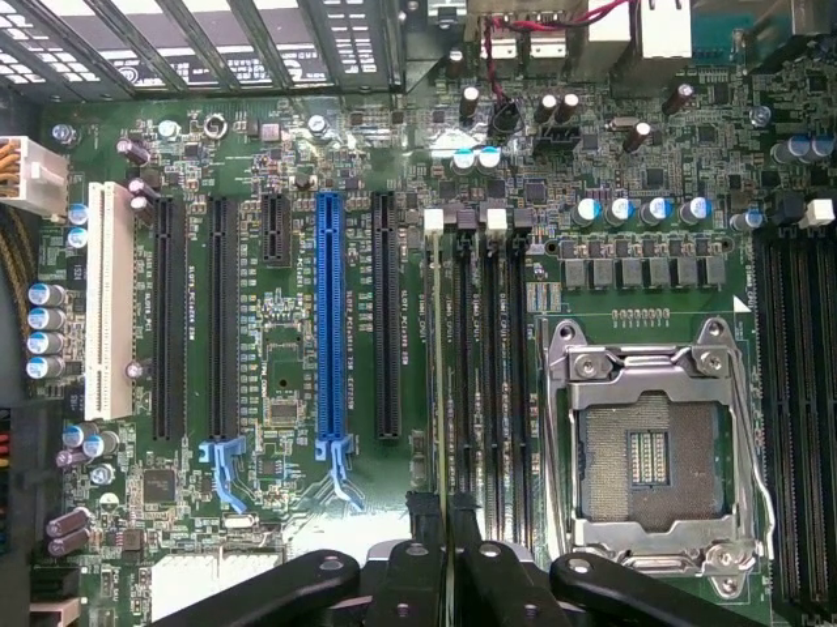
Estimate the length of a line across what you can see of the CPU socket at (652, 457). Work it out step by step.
Physical span ≈ 7.8 cm
Edges: (545, 462), (758, 454)
Span in the image = sqrt((758 - 545)^2 + (462 - 454)^2) = 213 px
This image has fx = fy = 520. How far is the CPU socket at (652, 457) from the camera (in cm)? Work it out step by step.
Depth = focal length * physical span / span in the image = 520 * 7.8 / 213 = 19.0 cm
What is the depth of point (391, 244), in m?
0.19
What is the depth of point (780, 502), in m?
0.19
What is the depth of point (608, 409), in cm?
18.8
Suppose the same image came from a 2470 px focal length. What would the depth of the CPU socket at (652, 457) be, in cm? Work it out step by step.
Depth = focal length * physical span / span in the image = 2470 * 7.8 / 213 = 90.5 cm
